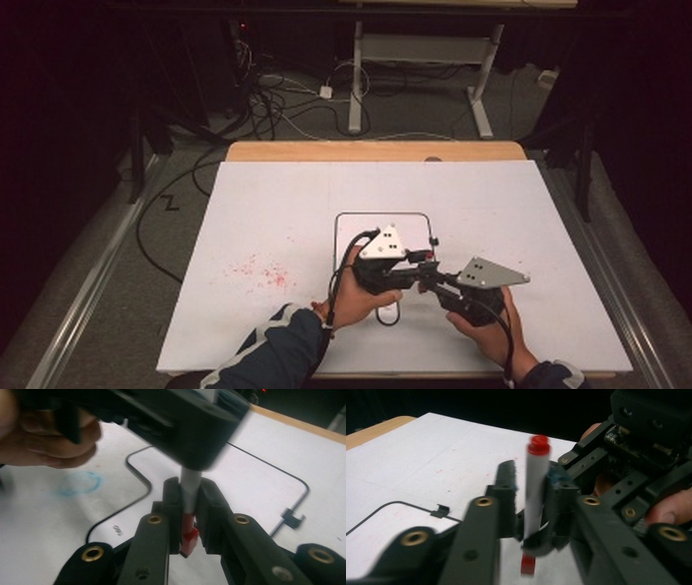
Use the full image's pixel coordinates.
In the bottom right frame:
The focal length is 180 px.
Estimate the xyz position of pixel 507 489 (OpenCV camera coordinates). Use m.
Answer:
(-0.006, 0.001, 0.082)

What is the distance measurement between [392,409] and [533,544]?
4.104ft

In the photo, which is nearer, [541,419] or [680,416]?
[680,416]

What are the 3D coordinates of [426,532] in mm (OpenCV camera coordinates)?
(-33, 16, 62)

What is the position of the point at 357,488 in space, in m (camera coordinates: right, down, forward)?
(-0.234, 0.001, 0.253)

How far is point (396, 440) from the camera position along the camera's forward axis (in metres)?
0.36

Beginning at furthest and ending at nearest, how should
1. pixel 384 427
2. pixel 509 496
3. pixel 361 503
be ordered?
1. pixel 384 427
2. pixel 361 503
3. pixel 509 496

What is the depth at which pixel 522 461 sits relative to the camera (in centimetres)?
34.3

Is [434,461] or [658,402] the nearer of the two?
[658,402]

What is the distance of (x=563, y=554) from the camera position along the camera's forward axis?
203 mm

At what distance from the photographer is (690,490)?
0.360 ft

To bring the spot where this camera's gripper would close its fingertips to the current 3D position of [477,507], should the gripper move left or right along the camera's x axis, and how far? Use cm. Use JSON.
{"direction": "left", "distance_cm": 2.2}

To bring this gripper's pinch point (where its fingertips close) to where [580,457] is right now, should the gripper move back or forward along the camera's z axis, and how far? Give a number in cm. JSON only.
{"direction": "forward", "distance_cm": 3.7}

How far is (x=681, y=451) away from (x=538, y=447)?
97mm

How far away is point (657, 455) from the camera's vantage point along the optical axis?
0.373 ft

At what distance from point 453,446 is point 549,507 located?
1.072ft

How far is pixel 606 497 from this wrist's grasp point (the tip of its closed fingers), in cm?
5.2

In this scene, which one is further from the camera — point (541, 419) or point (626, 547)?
point (541, 419)

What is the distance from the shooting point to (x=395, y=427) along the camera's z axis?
44.3 cm

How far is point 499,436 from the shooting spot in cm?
42.1

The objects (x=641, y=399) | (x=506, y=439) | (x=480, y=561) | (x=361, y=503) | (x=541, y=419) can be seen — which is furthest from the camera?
(x=541, y=419)

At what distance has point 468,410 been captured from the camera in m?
0.76

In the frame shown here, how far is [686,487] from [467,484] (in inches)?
9.94

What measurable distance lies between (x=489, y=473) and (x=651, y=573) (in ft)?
0.92

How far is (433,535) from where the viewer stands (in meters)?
0.06

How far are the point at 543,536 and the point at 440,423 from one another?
448 millimetres

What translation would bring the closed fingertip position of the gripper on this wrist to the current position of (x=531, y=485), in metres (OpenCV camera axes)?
(0.002, 0.004, -0.010)
